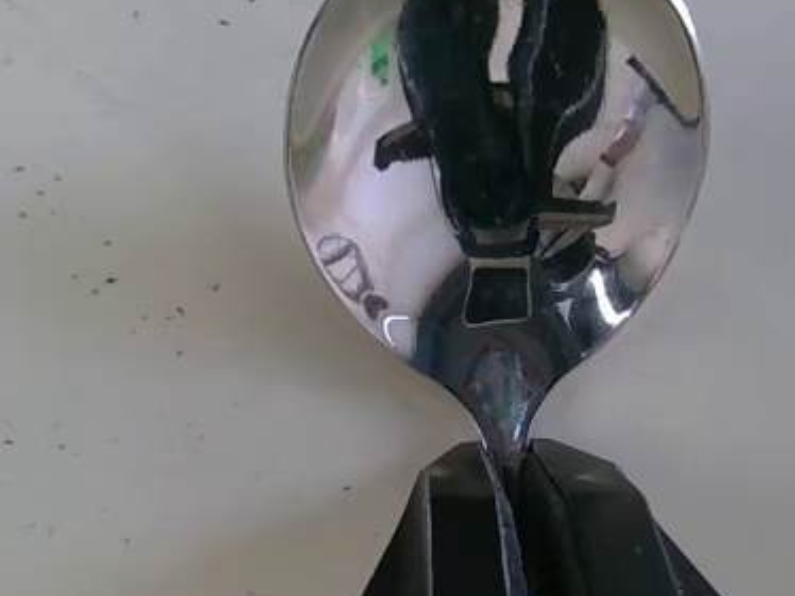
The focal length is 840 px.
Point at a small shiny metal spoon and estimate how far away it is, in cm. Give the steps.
Location: (498, 105)
Endpoints: (318, 18), (655, 277)
Size in pixels = sqrt((655 - 318)^2 + (277 - 18)^2) = 425 px
Physical size ≈ 4.5 cm
Distance = focal length * physical size / size in pixels = 840 * 4.5 / 425 = 8.9 cm
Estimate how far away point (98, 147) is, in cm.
10.0
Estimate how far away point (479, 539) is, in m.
0.076
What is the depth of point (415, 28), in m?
0.082
